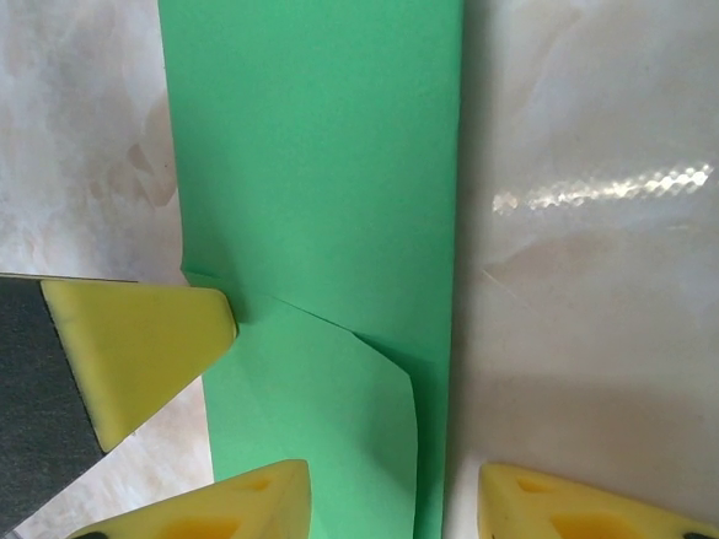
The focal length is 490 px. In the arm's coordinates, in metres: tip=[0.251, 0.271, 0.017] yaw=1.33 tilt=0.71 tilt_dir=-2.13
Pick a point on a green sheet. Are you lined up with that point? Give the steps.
Green sheet: pixel (315, 109)
Spot straight below the gripper: (418, 466)
Offset right in the picture ~ -0.026 m
Offset up in the picture ~ 0.071 m
Picture right, in the arm's axes = (cos(yaw), sin(yaw)) = (cos(1.33), sin(1.33)) = (0.238, 0.971)
Picture up, in the arm's axes = (-sin(yaw), cos(yaw)) = (-0.971, 0.238)
Move = offset right * picture right + offset up * picture up = -0.026 * (0.238, 0.971) + 0.071 * (-0.971, 0.238) = (-0.075, -0.008) m
Goal = tip + move = (0.251, 0.271) + (-0.075, -0.008) = (0.176, 0.263) m
Length of the move = sqrt((-0.075)**2 + (-0.008)**2) = 0.075 m
Lined up (within 0.02 m)? 0.075 >= 0.02, so no
